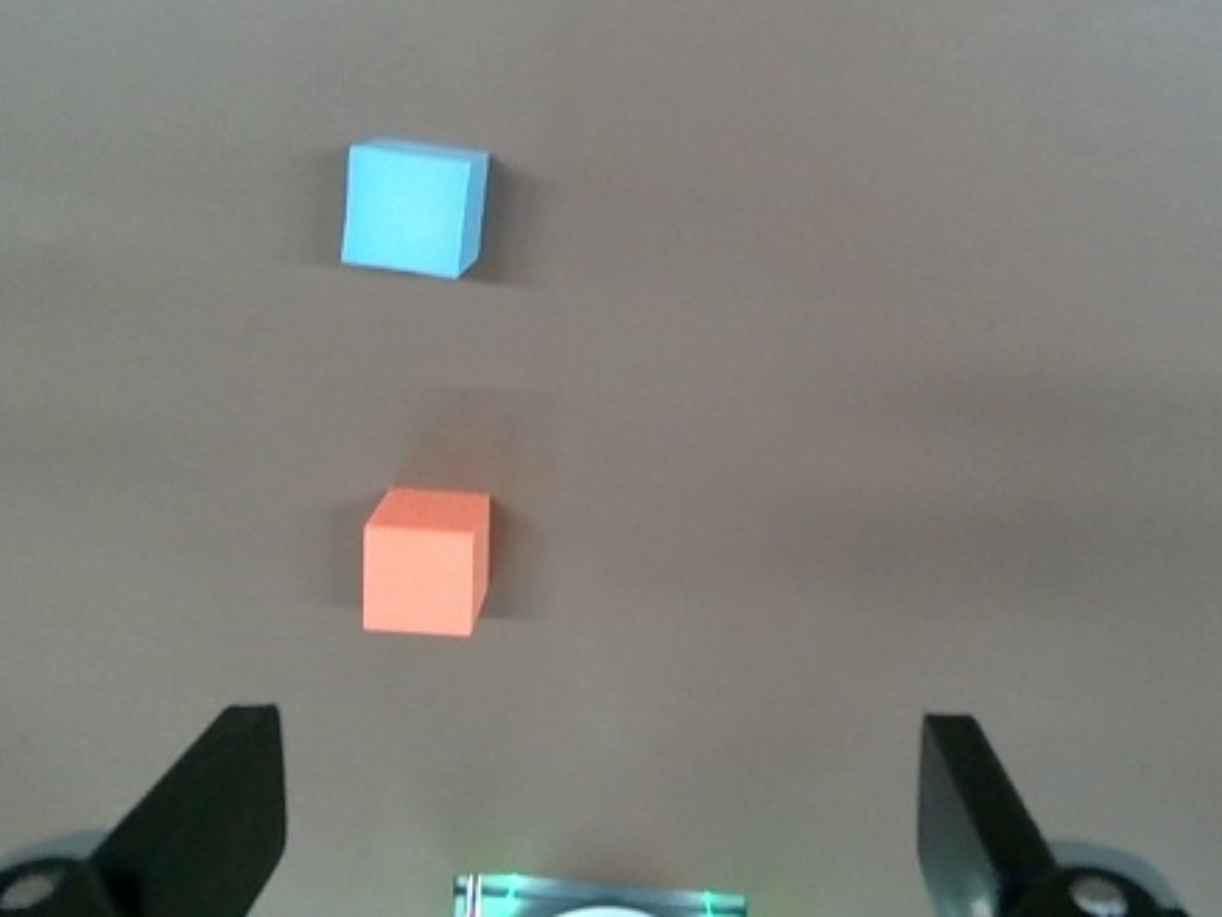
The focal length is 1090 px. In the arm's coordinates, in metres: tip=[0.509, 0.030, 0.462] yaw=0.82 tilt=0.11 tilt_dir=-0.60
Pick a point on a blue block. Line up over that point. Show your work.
Blue block: at (412, 191)
Spot straight below the gripper: (642, 266)
Error right in the image ≈ -0.114 m
Error up in the image ≈ 0.051 m
Image right, in the arm's axes = (cos(yaw), sin(yaw)) = (cos(0.82), sin(0.82)) = (0.682, 0.731)
Image up, in the arm's axes = (-sin(yaw), cos(yaw)) = (-0.731, 0.682)
Move = error right × image right + error up × image up = -0.114 × (0.682, 0.731) + 0.051 × (-0.731, 0.682) = (-0.115, -0.049) m
New position = tip + move = (0.509, 0.030) + (-0.115, -0.049) = (0.394, -0.019) m
Length of the move = √((-0.115)² + (-0.049)²) = 0.125 m
Lined up already (within 0.02 m)? 0.125 ≥ 0.02, so no
